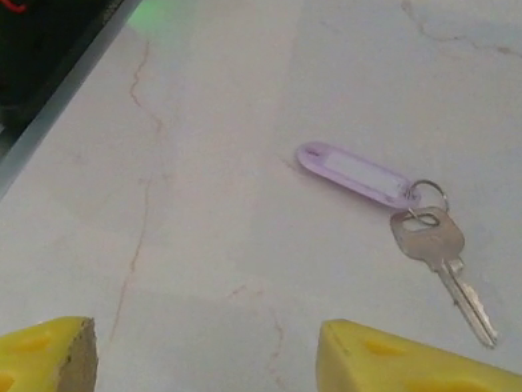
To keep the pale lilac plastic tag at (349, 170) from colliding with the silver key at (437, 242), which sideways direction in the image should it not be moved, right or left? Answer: right
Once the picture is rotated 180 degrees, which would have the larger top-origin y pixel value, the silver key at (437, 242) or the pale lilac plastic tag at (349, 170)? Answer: the pale lilac plastic tag
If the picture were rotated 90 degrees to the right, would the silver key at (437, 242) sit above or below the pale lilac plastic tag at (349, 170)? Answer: below
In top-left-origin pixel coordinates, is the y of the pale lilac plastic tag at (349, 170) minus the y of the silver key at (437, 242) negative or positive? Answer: negative
